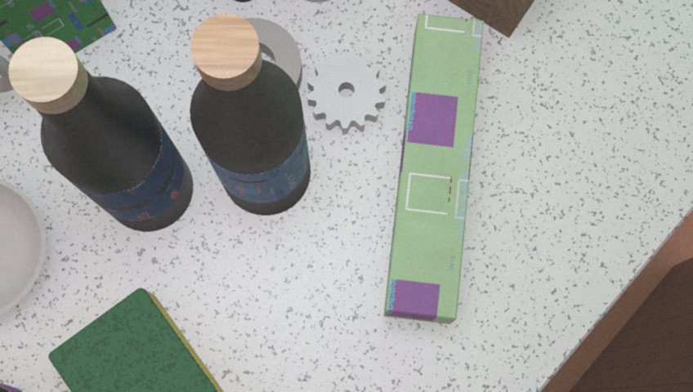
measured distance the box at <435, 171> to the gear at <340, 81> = 94 mm.
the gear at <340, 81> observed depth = 644 mm.
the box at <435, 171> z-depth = 606 mm.
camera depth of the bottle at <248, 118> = 471 mm.
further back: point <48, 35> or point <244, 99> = Point <48, 35>.
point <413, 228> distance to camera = 598 mm.
